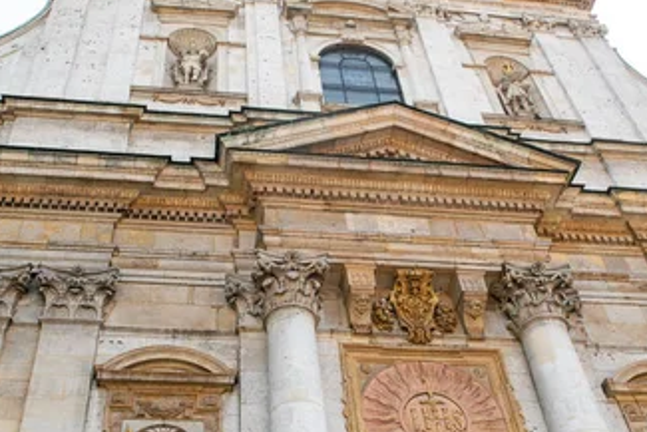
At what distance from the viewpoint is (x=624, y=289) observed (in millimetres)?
11083

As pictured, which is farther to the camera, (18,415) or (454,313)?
(454,313)

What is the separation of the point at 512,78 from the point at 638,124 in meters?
2.36

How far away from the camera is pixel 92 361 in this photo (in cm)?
882

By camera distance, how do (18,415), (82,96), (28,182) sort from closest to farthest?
(18,415) → (28,182) → (82,96)

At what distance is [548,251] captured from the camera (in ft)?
35.4

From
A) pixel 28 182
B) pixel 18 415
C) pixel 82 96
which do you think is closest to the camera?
pixel 18 415

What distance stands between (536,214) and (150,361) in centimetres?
550

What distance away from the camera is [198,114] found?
39.1 ft

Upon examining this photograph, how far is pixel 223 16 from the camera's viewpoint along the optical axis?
14.7 m

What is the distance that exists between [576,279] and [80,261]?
6.55m

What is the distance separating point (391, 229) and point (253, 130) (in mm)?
2195

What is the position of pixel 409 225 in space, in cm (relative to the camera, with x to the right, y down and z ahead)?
(112, 13, 1054)

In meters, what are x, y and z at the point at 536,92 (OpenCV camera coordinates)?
(3.88, -2.25, 14.84)

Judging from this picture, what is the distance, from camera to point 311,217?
10.3m

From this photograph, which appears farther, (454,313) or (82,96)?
(82,96)

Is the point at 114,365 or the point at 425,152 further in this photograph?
the point at 425,152

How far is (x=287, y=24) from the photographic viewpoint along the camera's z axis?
14.8 metres

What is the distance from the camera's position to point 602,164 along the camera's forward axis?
1307 cm

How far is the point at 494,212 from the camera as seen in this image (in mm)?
10917

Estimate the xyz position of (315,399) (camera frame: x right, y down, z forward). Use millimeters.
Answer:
(-86, 1941, 8446)

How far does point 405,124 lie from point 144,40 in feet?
17.0

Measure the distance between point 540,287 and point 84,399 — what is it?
18.4 feet
